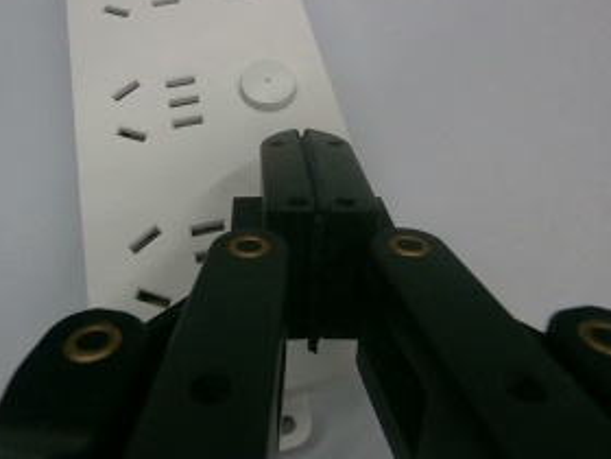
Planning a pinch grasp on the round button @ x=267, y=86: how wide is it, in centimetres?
~1.5 centimetres
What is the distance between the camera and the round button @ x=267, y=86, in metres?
~0.123 metres
